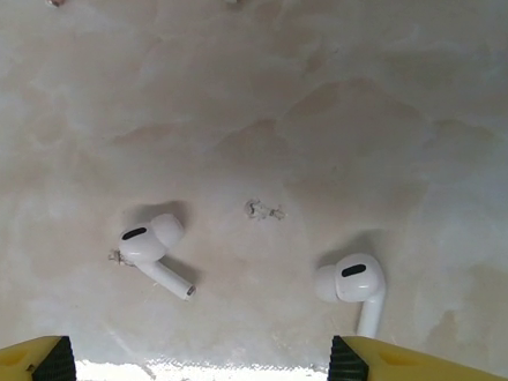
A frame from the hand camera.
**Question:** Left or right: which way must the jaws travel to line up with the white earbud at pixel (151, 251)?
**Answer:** left

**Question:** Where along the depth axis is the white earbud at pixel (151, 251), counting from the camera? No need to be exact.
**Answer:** ~155 mm

